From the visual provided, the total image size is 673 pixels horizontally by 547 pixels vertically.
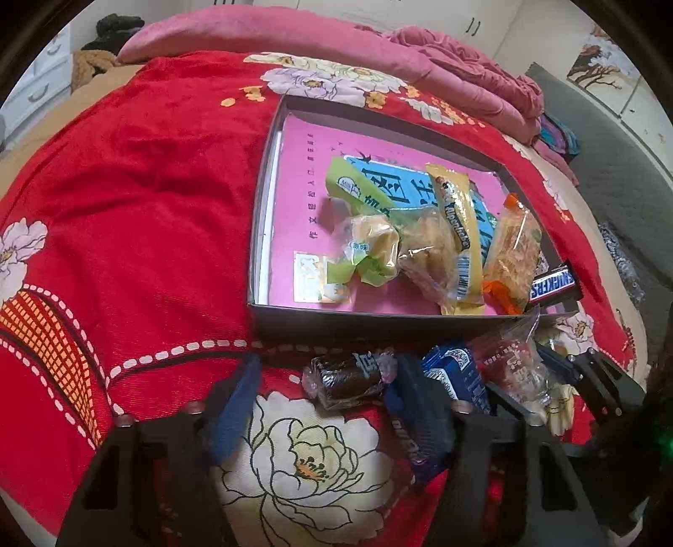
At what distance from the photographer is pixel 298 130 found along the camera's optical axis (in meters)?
0.211

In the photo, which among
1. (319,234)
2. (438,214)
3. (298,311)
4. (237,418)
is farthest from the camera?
(319,234)

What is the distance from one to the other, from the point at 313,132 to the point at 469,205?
15.8 centimetres

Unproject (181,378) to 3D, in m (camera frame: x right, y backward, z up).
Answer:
(-0.065, -0.094, -0.039)

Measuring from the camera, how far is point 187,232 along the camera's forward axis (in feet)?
0.455

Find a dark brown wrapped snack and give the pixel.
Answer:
(347,379)

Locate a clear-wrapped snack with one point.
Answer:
[515, 366]

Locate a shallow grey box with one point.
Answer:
(379, 321)

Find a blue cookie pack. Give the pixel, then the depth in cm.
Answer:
(454,375), 11.7 cm

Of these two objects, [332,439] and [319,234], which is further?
[319,234]

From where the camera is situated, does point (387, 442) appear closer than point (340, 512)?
No

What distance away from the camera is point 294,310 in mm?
102

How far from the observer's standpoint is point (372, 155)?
228 millimetres

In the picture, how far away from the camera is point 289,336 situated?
12.3cm

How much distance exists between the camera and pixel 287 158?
0.190 meters

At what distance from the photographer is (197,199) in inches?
6.09

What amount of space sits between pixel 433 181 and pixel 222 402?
190 millimetres

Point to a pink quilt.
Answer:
(442, 63)

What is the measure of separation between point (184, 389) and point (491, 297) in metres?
0.207

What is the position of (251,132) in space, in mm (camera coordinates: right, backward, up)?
(-72, -196, 141)

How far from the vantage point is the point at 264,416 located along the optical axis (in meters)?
0.101

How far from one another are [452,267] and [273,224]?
0.109 meters
